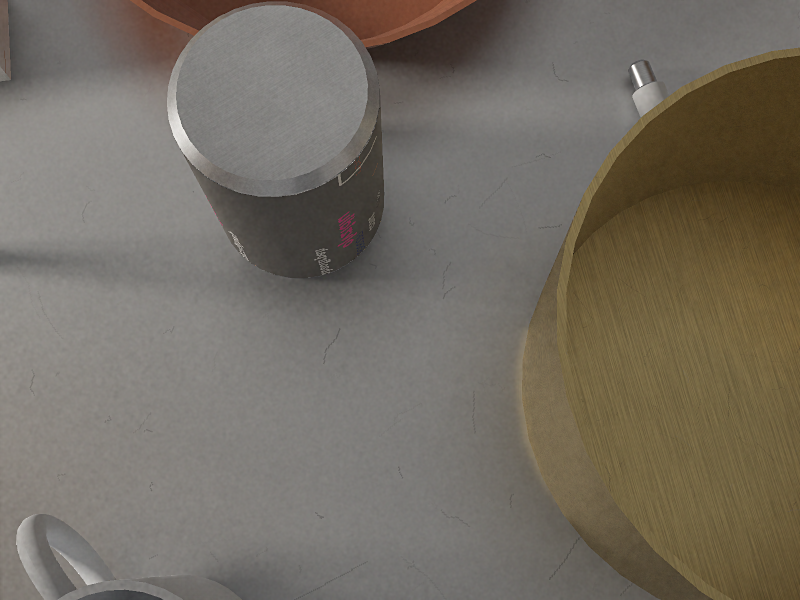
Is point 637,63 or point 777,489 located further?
point 637,63

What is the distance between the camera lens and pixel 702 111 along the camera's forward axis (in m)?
0.36

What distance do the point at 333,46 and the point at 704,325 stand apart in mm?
202

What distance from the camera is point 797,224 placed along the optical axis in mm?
435

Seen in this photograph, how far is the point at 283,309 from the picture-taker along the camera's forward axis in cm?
42.9

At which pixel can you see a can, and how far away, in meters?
(283, 135), 0.331 meters

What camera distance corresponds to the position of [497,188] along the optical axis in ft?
1.46

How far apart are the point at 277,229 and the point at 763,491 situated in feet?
0.74

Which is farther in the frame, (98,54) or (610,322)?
(98,54)

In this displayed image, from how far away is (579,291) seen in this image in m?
0.43

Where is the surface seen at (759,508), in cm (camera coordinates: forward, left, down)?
(40.4, -14.9, 8.6)

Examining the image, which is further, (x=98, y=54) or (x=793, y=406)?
(x=98, y=54)

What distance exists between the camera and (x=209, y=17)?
1.513 feet

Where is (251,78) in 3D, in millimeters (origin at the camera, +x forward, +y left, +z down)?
(337, 51, -76)

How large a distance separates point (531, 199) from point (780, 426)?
14.5 centimetres

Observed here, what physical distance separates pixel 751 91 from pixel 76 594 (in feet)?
0.95

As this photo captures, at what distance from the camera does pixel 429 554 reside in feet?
1.32

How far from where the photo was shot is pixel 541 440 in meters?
0.38
